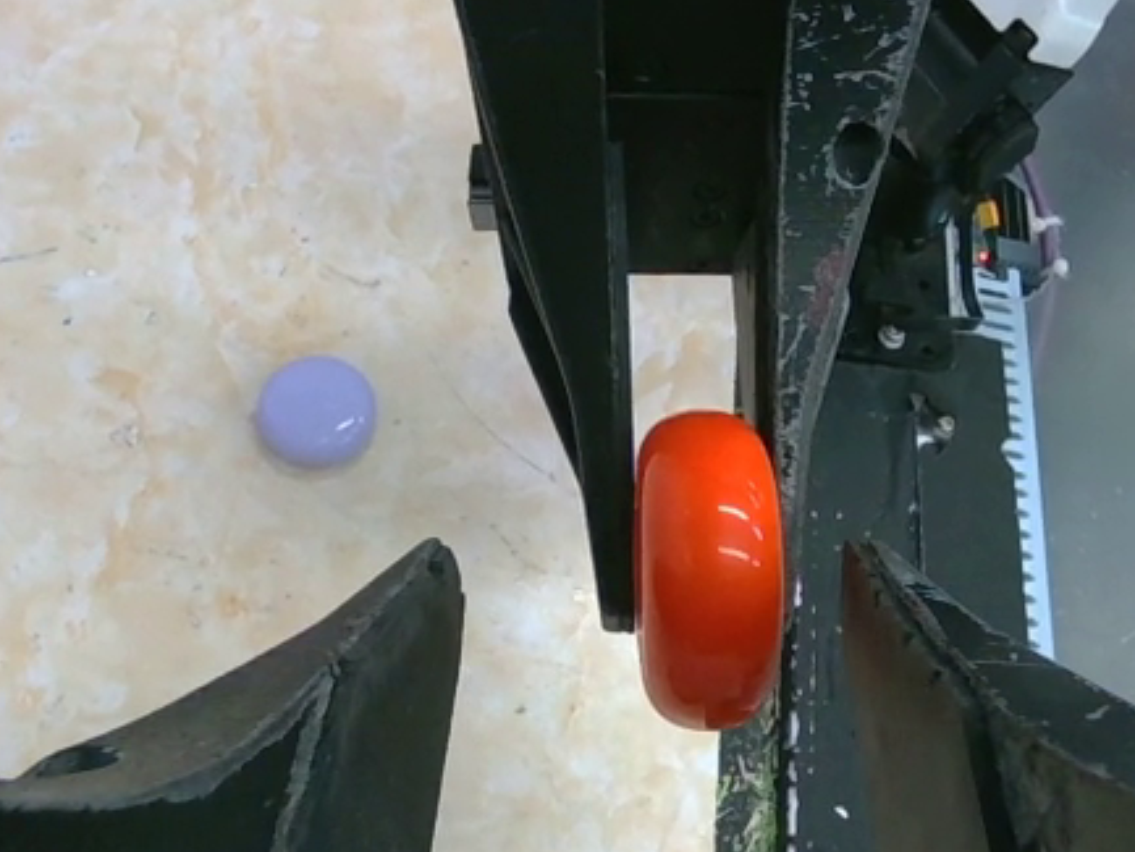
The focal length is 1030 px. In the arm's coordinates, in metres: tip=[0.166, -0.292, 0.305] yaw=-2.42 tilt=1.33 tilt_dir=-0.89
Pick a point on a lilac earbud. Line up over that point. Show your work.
Lilac earbud: pixel (315, 410)
Spot straight below the gripper: (654, 568)
Gap right in the picture ≈ -0.107 m
Gap up in the picture ≈ 0.151 m
Picture right, in the arm's axes = (cos(yaw), sin(yaw)) = (cos(-2.42), sin(-2.42)) = (-0.751, -0.661)
Picture up, in the arm's axes = (-sin(yaw), cos(yaw)) = (0.661, -0.751)
Move = gap right * picture right + gap up * picture up = -0.107 * (-0.751, -0.661) + 0.151 * (0.661, -0.751) = (0.180, -0.043) m
New position = tip + move = (0.166, -0.292) + (0.180, -0.043) = (0.346, -0.335) m
Length of the move = sqrt(0.180^2 + (-0.043)^2) = 0.185 m
Lined up before moving (within 0.02 m)? 0.185 >= 0.02, so no
